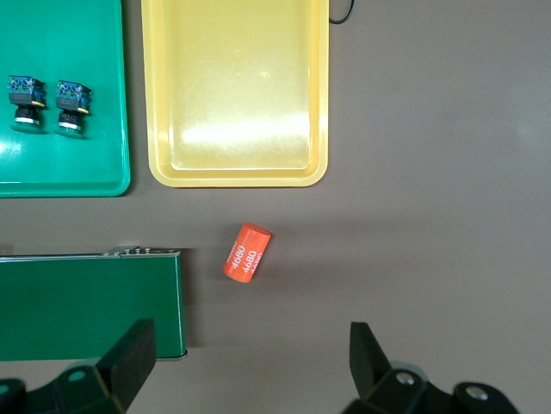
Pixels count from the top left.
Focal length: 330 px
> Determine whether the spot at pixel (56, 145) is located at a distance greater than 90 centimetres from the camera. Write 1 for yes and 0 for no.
0
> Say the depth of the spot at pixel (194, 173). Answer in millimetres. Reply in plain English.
The spot at pixel (194, 173) has a depth from the camera of 514 millimetres.
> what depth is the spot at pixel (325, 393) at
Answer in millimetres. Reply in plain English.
Looking through the camera, the spot at pixel (325, 393) is about 560 millimetres away.
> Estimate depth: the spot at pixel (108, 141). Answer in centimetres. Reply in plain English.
The z-distance from the camera to the spot at pixel (108, 141) is 51 centimetres.
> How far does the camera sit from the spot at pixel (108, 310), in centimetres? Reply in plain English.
The distance between the lens and the spot at pixel (108, 310) is 48 centimetres.
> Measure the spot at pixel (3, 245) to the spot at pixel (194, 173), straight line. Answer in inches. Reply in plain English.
The estimated distance from the spot at pixel (194, 173) to the spot at pixel (3, 245) is 13 inches.
